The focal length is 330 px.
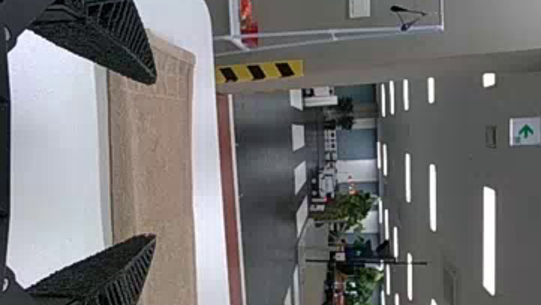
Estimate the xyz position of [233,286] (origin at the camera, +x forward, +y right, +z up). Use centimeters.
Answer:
(292.2, -33.8, -121.6)

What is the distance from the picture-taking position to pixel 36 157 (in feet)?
0.846

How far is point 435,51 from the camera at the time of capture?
184.6 cm

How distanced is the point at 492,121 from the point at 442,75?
5.328 ft

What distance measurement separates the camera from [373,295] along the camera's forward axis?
9.219 m

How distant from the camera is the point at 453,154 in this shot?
4.832 metres

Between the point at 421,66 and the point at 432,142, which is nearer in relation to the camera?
the point at 421,66

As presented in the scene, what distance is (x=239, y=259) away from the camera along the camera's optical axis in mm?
3098

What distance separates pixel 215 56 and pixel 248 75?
0.241 m

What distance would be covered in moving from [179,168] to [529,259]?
359.4 centimetres

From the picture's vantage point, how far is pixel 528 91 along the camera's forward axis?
2.814 m

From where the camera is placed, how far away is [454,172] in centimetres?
476.3

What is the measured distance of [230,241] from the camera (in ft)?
9.480

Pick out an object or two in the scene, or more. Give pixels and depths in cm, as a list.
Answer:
- towel (159, 168): 40.4 cm

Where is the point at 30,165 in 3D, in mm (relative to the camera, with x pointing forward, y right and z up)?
(252, -183, -10)

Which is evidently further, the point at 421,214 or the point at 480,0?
the point at 421,214

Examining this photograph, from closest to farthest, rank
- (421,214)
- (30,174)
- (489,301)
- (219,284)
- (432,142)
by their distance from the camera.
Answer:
(30,174), (219,284), (489,301), (432,142), (421,214)

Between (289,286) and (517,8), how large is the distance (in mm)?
5053
